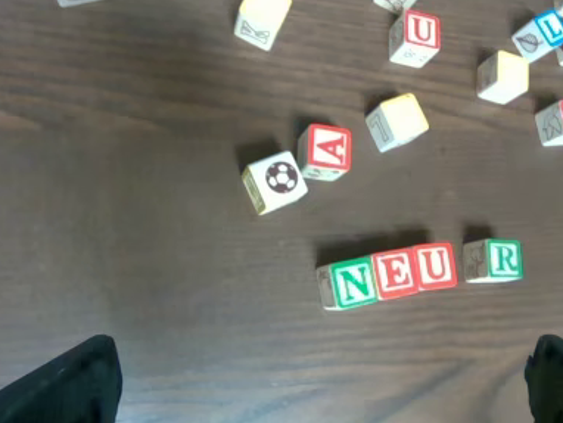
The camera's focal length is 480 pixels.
Teleop here, how wide is the yellow-faced cube at pixel x=504, y=68 so I can set the jaws? [inches] Just the number.
1.5

Depth to the yellow-faced cube at pixel x=504, y=68, please. [inches] Just the number.
15.2

